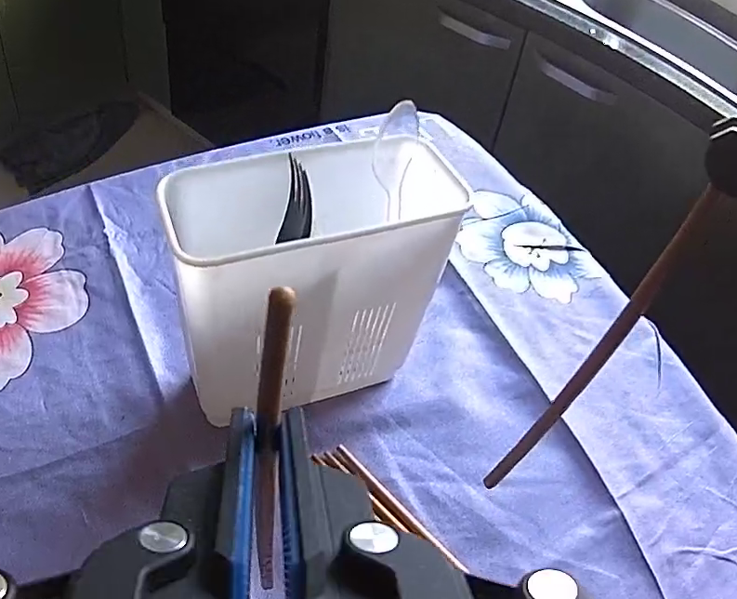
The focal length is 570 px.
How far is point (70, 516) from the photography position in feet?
0.925

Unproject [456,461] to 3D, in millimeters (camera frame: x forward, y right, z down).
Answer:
(353, 59, 102)

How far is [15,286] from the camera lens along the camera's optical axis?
1.242ft

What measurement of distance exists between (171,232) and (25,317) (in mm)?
219

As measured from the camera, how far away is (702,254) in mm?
736

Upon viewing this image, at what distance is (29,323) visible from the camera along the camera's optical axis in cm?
36.1

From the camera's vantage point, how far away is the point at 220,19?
1.211 m

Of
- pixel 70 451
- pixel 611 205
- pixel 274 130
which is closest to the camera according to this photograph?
pixel 70 451

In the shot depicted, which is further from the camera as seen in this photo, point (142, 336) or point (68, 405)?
point (142, 336)

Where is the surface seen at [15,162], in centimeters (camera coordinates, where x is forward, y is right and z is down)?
(148.9, -107.8, -43.0)

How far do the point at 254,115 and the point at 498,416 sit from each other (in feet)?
3.775

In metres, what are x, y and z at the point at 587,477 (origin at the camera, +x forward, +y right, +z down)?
(0.359, 0.154, 0.119)

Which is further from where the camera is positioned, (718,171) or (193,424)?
(193,424)

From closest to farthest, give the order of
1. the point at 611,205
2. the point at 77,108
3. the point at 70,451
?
the point at 70,451
the point at 611,205
the point at 77,108

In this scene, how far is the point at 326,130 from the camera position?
0.562 m

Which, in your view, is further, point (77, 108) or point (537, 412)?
point (77, 108)

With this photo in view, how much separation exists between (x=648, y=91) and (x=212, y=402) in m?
0.686

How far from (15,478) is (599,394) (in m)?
0.407

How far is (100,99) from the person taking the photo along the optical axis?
5.446 ft

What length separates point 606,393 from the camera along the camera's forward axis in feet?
1.337

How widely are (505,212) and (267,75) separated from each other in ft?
2.921

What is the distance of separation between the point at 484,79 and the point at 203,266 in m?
0.765

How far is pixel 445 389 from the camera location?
0.387 metres
